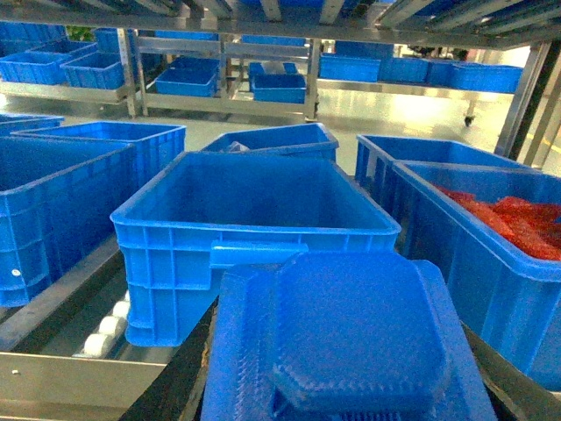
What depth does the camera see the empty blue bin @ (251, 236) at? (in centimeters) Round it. About 37 cm
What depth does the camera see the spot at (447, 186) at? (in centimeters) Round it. About 78 cm
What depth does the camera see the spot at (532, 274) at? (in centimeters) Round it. About 32 cm
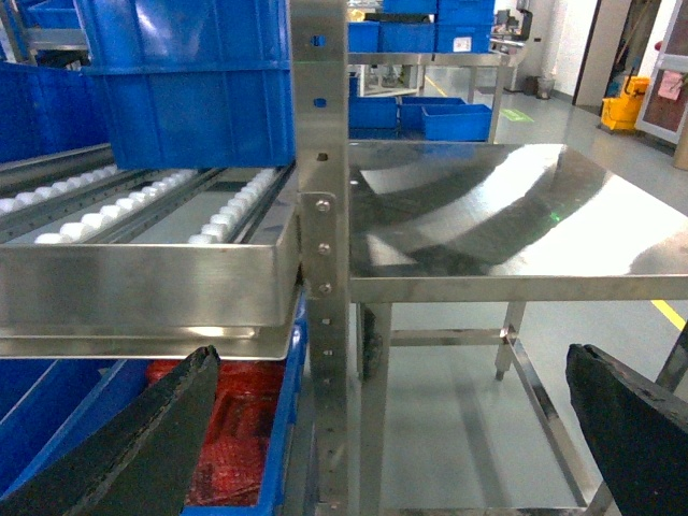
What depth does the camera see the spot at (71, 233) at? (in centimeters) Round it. About 43 cm
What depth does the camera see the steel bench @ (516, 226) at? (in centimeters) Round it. About 66 cm
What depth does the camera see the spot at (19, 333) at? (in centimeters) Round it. About 34 cm
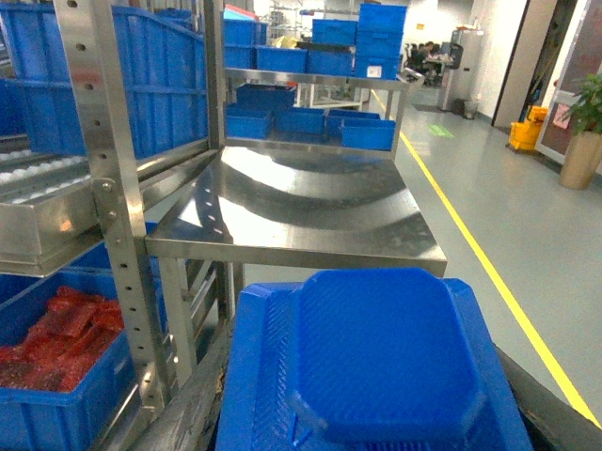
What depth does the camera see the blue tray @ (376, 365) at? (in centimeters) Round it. About 6 cm
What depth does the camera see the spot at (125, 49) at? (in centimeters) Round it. About 84 cm
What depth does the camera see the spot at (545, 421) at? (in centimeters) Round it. About 6 cm
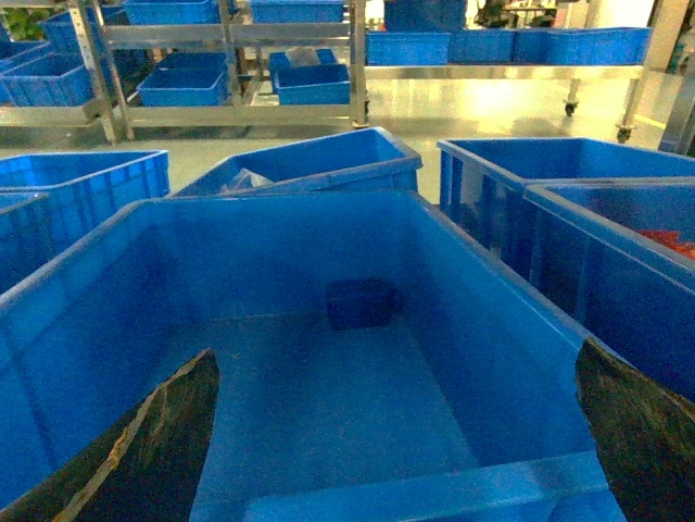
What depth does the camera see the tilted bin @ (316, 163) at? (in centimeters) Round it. About 95 cm
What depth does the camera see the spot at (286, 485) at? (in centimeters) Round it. About 34 cm
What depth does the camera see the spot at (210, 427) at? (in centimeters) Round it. About 10 cm
